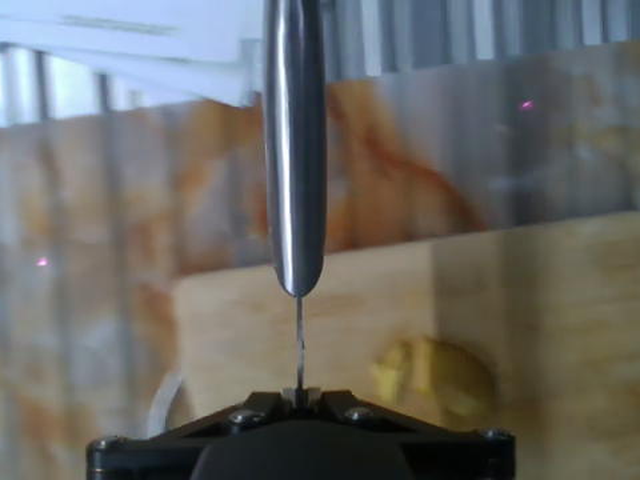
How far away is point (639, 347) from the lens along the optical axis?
1.391ft

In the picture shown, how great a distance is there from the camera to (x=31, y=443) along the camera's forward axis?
40.3 cm

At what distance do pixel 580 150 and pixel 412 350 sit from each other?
18.8 centimetres

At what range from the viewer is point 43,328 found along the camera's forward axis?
40.2 cm

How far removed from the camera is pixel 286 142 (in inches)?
5.90

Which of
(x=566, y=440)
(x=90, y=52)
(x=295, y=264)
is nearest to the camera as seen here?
(x=295, y=264)

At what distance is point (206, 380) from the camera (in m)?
0.396

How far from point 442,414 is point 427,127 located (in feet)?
0.646

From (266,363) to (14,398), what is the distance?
0.169 meters

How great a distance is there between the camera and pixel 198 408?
0.397 meters

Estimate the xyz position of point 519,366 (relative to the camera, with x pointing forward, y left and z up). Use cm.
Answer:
(41.6, -13.6, -8.6)

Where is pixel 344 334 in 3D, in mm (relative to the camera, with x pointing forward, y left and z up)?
(403, -16, -63)

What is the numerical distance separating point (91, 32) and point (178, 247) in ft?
0.496

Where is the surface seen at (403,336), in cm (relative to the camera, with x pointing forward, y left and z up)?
(40.7, -5.6, -6.5)

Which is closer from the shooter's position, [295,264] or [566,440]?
[295,264]

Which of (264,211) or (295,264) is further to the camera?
(264,211)

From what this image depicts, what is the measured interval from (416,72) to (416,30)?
0.030 metres

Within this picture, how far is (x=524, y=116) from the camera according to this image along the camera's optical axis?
42.9 centimetres

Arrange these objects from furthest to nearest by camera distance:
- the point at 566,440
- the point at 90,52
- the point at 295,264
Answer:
the point at 566,440 > the point at 90,52 > the point at 295,264

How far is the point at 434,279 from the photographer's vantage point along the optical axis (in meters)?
0.408

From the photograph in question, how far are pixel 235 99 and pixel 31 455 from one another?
275mm

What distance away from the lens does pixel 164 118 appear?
40.5 centimetres

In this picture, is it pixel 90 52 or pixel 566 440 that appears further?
pixel 566 440
